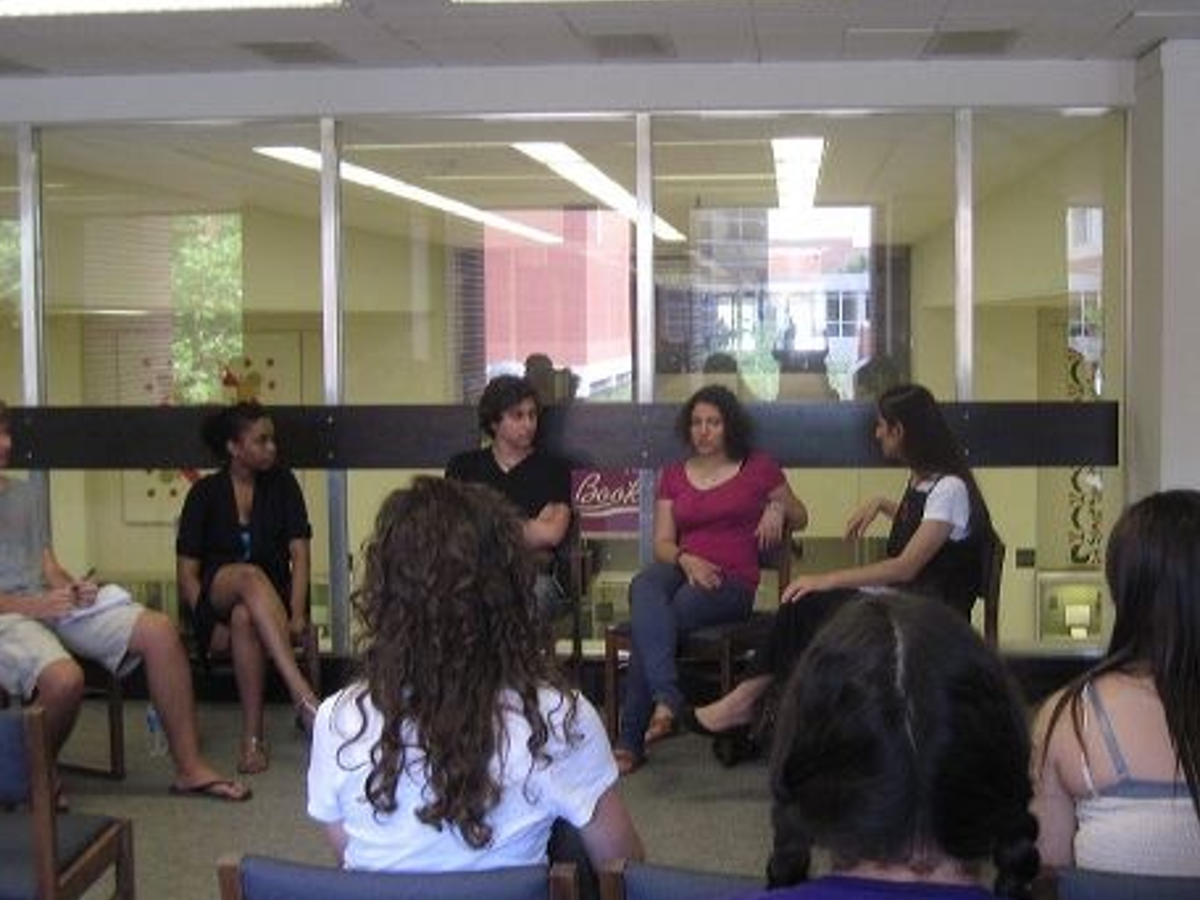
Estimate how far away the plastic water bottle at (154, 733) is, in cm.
491.6
